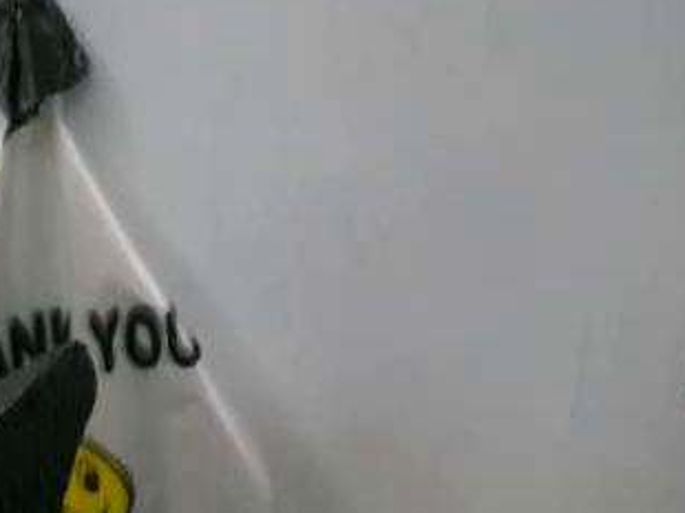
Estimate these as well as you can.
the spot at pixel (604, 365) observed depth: 21.6 in
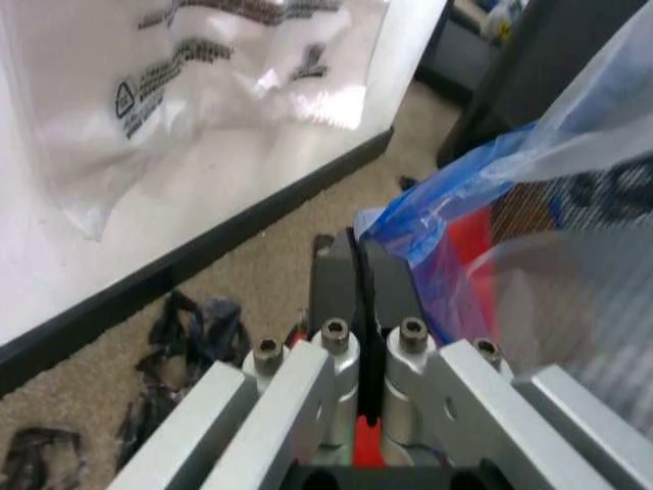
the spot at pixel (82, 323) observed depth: 13.0 in
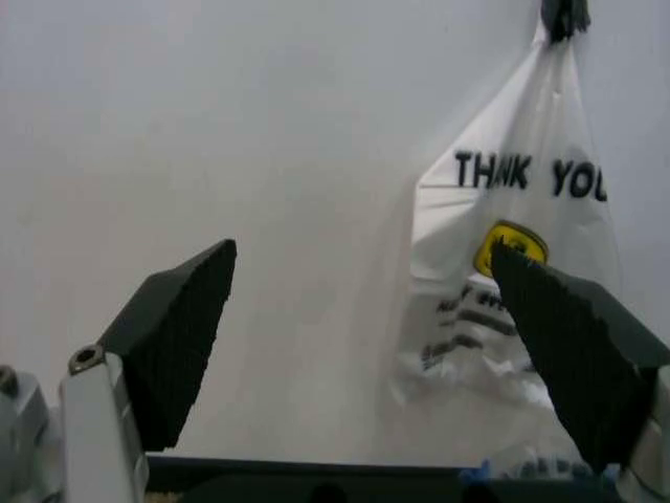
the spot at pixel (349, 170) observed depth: 16.7 in
